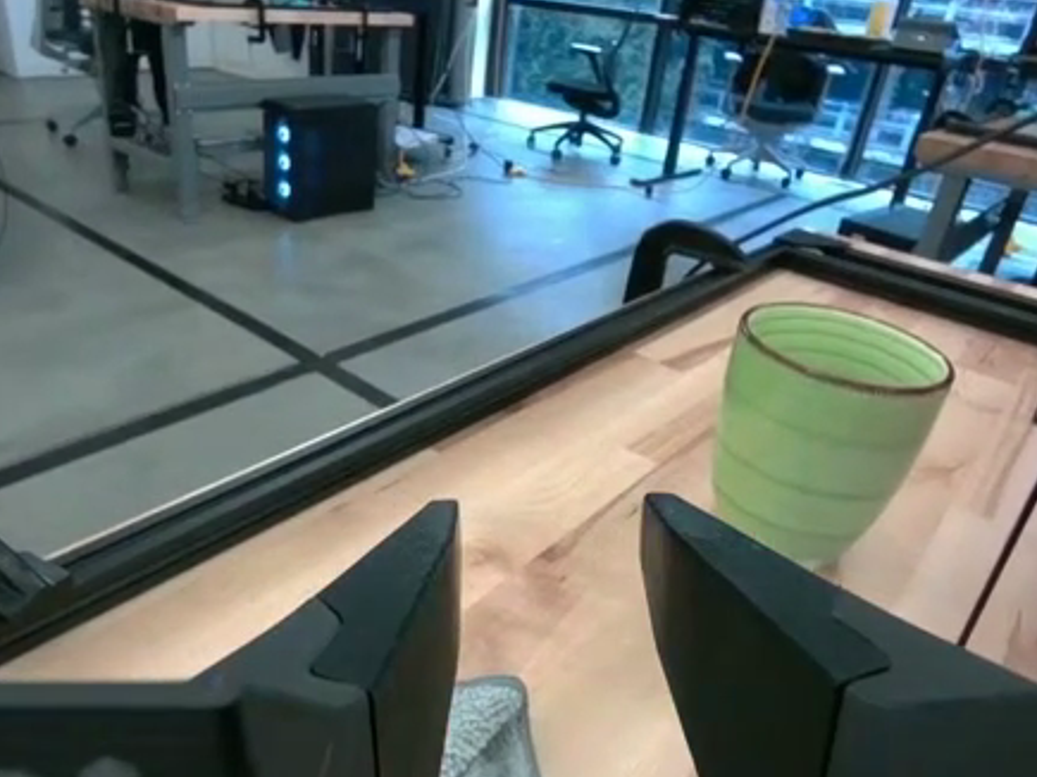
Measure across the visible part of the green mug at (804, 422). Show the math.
Physical size ≈ 8.1 cm
Edges: (725, 383), (907, 474)
Size in pixels = √((907 - 725)² + (474 - 383)²) = 203 px
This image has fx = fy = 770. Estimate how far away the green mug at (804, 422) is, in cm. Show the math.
Distance from the camera = focal length · physical size / size in pixels = 770 · 8.1 / 203 = 30.7 cm
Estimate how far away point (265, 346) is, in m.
2.396
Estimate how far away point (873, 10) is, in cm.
367.2
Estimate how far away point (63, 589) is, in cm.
28.4
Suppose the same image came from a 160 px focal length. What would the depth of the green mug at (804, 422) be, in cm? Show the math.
Distance from the camera = focal length · physical size / size in pixels = 160 · 8.1 / 203 = 6.4 cm
